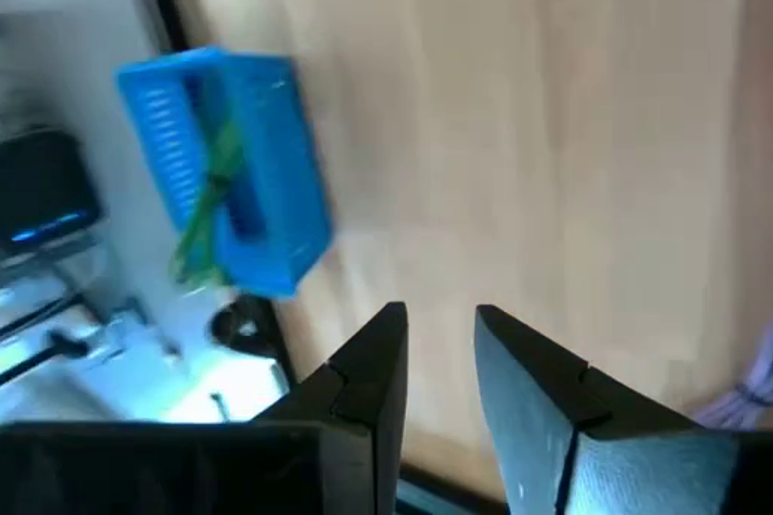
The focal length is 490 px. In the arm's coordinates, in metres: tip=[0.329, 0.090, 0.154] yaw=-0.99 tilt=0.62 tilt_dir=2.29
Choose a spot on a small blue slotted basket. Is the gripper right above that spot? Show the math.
Small blue slotted basket: at (272, 223)
Spot straight below the gripper: (614, 179)
Gap right in the image ≈ -0.174 m
Gap up in the image ≈ -0.041 m
Image right, in the arm's axes = (cos(yaw), sin(yaw)) = (cos(-0.99), sin(-0.99)) = (0.549, -0.836)
Image up, in the arm's axes = (-sin(yaw), cos(yaw)) = (0.836, 0.549)
Move = gap right * image right + gap up * image up = -0.174 * (0.549, -0.836) + (-0.041) * (0.836, 0.549) = (-0.130, 0.123) m
Target = tip + move = (0.329, 0.090) + (-0.130, 0.123) = (0.199, 0.213) m
Distance to move = sqrt((-0.130)^2 + 0.123^2) = 0.179 m
Lined up (within 0.02 m)? 0.179 >= 0.02, so no
